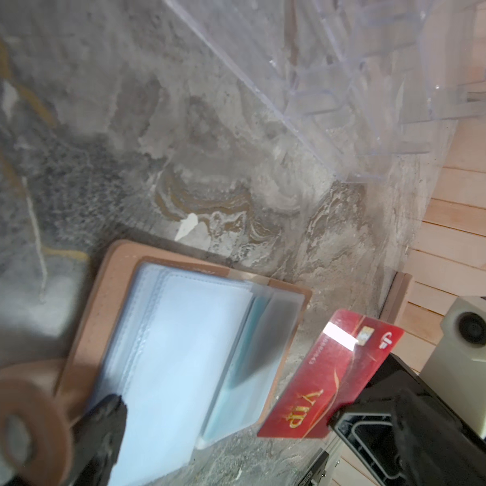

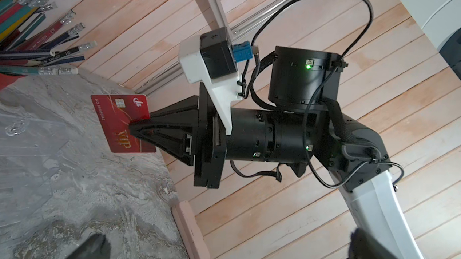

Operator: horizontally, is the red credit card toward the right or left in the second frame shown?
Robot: Left.
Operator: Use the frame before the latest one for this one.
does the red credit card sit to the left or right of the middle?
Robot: Right.
